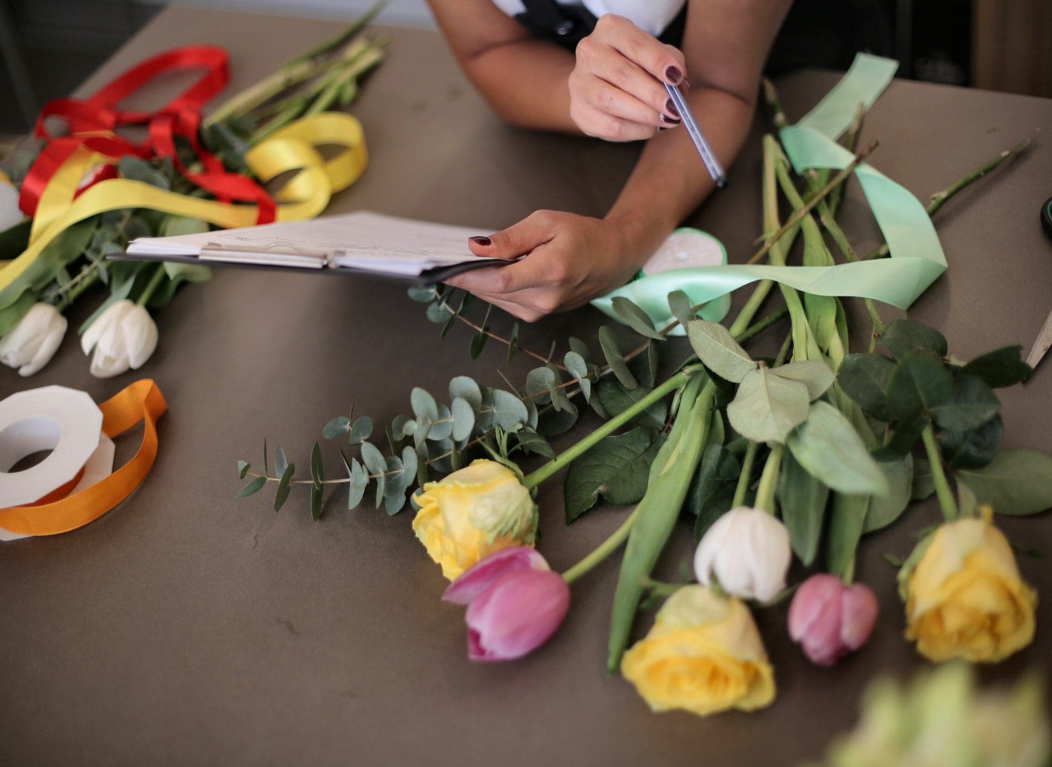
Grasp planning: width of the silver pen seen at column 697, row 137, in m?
0.009 m or so.
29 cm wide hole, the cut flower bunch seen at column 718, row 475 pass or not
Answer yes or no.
no
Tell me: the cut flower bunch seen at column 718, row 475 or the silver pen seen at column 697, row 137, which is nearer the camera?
That's the cut flower bunch.
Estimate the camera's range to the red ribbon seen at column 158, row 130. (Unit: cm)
Roughly 92.3 cm.
